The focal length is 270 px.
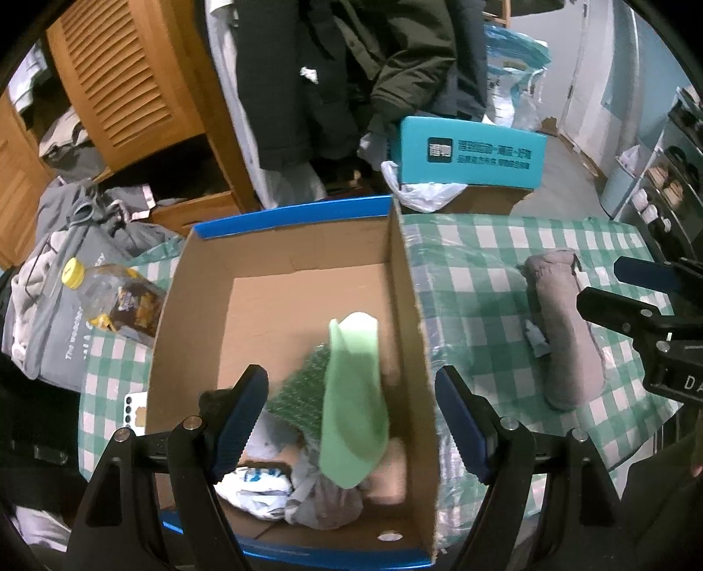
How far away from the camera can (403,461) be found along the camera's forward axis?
226 millimetres

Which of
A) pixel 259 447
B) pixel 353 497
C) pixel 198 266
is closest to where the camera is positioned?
pixel 353 497

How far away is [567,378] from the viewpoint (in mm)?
224

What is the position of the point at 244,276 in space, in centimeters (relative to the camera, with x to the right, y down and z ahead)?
(-14.6, -2.7, 35.1)

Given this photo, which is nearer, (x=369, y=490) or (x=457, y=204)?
(x=369, y=490)

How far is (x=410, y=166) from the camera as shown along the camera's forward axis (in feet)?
1.504

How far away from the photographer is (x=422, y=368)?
0.178 m

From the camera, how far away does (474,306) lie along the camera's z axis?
0.984 ft

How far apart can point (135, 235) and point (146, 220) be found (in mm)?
93

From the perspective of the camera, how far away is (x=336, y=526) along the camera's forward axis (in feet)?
0.525

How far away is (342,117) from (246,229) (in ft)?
1.125

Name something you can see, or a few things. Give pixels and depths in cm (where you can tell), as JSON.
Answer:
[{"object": "cardboard box", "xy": [407, 308]}, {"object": "green cloth", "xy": [354, 407], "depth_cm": 20.5}, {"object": "grey sock", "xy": [565, 334], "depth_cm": 23.9}]

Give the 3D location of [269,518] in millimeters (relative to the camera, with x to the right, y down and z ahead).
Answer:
(-71, 197, 170)

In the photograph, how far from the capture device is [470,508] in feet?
0.601

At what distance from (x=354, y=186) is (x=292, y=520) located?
79.7cm

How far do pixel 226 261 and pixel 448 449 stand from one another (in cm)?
33.7

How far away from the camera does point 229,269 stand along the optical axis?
336mm

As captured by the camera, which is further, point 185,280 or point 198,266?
point 198,266
